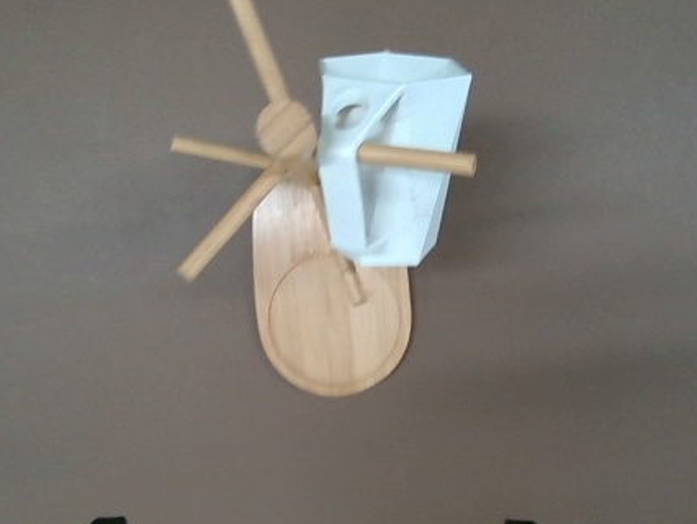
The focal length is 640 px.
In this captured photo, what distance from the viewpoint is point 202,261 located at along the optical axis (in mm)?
294

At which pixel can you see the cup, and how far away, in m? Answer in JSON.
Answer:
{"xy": [406, 213], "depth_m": 0.321}

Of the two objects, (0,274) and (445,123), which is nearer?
(445,123)

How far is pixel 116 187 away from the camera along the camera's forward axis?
0.574 metres

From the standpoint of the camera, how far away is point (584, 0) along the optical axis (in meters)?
0.559

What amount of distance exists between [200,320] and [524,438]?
317 millimetres

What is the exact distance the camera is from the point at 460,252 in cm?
56.9

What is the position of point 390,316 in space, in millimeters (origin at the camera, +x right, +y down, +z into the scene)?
(37, 49, 561)

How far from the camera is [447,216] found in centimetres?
56.8

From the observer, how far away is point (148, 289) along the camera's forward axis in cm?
57.6

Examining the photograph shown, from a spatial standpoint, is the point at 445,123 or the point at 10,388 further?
the point at 10,388

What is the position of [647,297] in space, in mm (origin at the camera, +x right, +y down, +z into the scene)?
(269, 32, 566)

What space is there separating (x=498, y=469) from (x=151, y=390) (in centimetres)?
33.0

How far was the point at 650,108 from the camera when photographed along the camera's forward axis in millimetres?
561

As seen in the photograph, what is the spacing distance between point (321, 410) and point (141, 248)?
0.719 feet

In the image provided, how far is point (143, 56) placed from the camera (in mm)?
569

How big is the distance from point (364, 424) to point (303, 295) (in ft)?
0.435

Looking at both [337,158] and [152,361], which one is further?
[152,361]
